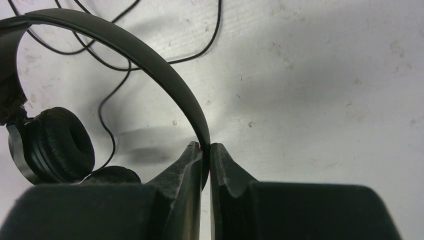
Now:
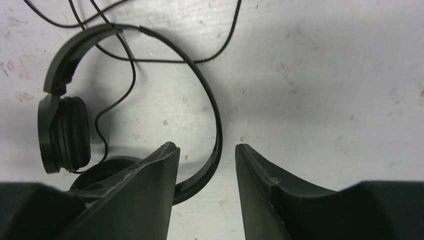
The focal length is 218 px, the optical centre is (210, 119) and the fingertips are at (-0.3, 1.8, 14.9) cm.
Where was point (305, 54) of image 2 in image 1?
[293, 28]
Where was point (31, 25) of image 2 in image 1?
[44, 59]
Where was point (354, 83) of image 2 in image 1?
[350, 45]
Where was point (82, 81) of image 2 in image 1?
[94, 98]
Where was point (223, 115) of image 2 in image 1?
[227, 105]
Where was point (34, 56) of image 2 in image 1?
[51, 86]
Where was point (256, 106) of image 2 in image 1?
[257, 89]
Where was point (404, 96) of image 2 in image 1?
[407, 47]
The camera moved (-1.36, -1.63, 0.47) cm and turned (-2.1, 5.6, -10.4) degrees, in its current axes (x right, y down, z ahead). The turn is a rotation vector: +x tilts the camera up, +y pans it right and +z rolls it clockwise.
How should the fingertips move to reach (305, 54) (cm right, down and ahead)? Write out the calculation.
In image 1: (293, 28)
Lens distortion: small
Corrected for the turn = (293, 28) rotated by (2.1, -5.6, 10.4) degrees = (286, 36)
Parallax in x = 286 - 305 = -19 px
Pixels from centre = 286 - 210 = 76 px
Depth = (focal length * move right - pixels from centre * move ahead) / parallax = (218 * (-1.36) - 76 * 0.47) / (-19) = (-296.48 - 35.72) / (-19) = -332.2 / (-19) = 17.5 cm
Right of the camera = (x - centre x) * depth / focal length = (305 - 210) * 17.5 / 218 = 7.6 cm
Down from the camera = (y - centre y) * depth / focal length = (54 - 119) * 17.5 / 218 = -5.2 cm
From the fingertips = (right, down, depth) - fingertips = (7.6, -5.2, 17.5) - (-0.3, 1.8, 14.9) = (7.9, -7.0, 2.6) cm
Would the fingertips close on that exact spot? no
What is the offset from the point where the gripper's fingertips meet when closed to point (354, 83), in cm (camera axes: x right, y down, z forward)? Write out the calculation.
In image 1: (350, 45)
Lens distortion: small
Corrected for the turn = (350, 45) rotated by (2.1, -5.6, 10.4) degrees = (334, 64)
Parallax in x = 334 - 354 = -20 px
Pixels from centre = 334 - 210 = 124 px
Depth = (focal length * move right - pixels from centre * move ahead) / parallax = (218 * (-1.36) - 124 * 0.47) / (-20) = (-296.48 - 58.28) / (-20) = -354.76 / (-20) = 17.7 cm
Right of the camera ≈ 11.9 cm
Down from the camera ≈ -3.0 cm
From the fingertips = (right, down, depth) - fingertips = (11.9, -3.0, 17.7) - (-0.3, 1.8, 14.9) = (12.2, -4.8, 2.8) cm
Would the fingertips close on that exact spot? no
